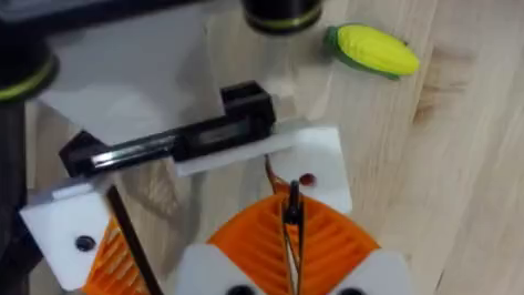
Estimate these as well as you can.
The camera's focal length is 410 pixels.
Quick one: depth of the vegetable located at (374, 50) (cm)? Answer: 34.6
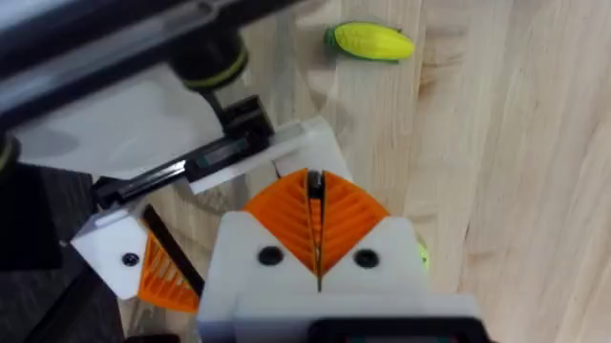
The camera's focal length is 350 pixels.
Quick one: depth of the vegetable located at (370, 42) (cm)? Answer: 33.1
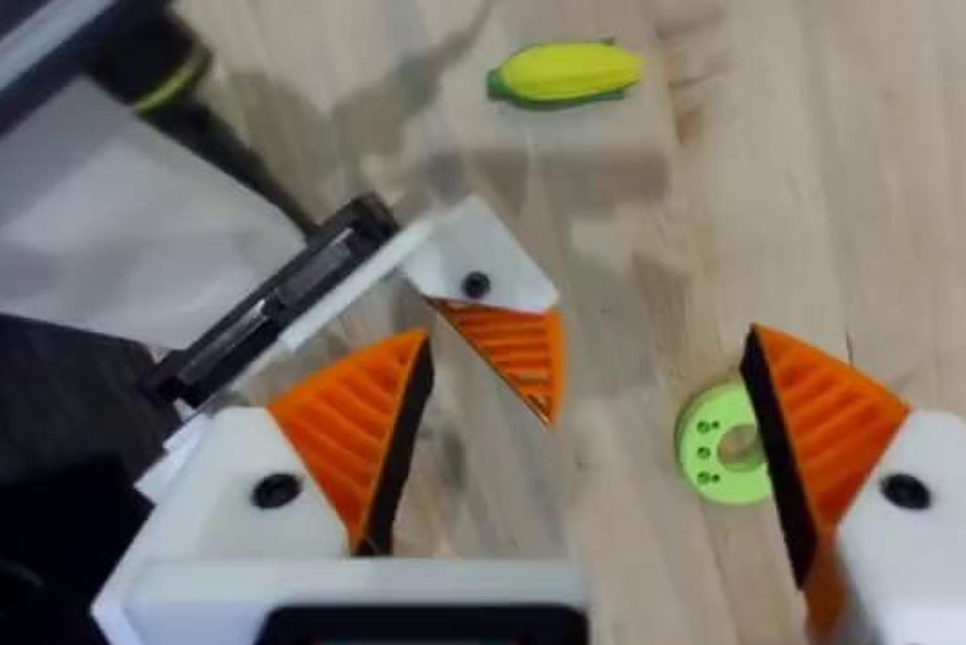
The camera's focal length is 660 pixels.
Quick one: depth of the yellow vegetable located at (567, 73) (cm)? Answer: 37.0
